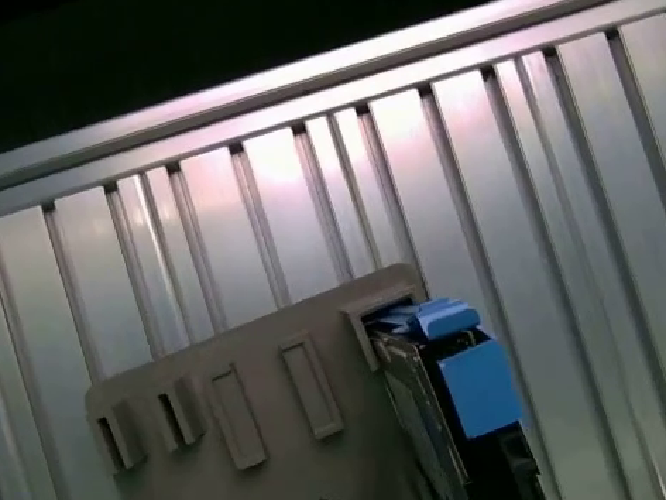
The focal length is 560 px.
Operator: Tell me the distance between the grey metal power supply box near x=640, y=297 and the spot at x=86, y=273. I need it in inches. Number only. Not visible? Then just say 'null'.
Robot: null
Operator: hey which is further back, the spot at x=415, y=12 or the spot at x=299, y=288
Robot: spot at x=415, y=12
